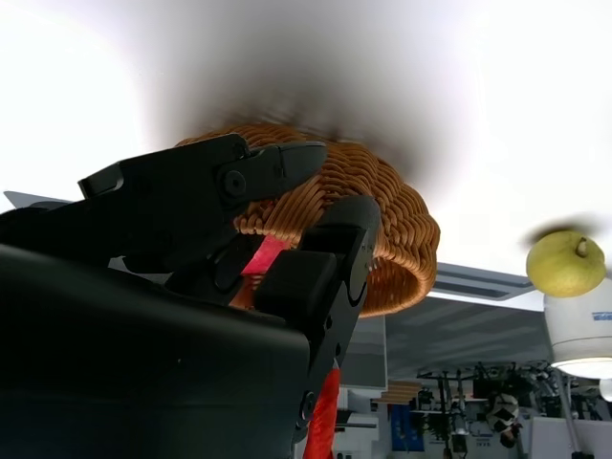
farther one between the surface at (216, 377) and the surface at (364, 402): The surface at (364, 402)
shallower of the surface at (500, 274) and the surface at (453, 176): The surface at (453, 176)
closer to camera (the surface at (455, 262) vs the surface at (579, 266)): The surface at (579, 266)
